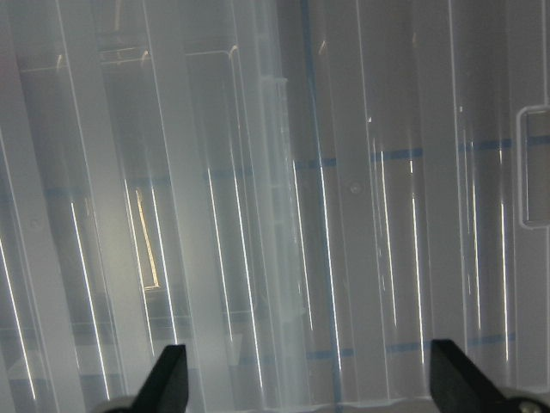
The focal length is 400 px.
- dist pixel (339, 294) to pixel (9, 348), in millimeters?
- approx. 425 mm
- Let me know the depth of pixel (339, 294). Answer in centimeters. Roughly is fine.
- approx. 49 cm
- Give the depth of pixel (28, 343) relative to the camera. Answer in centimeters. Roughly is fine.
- approx. 51 cm
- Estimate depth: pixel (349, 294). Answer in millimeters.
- approx. 493 mm
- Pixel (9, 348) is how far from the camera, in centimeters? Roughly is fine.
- approx. 51 cm
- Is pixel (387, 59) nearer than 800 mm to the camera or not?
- yes
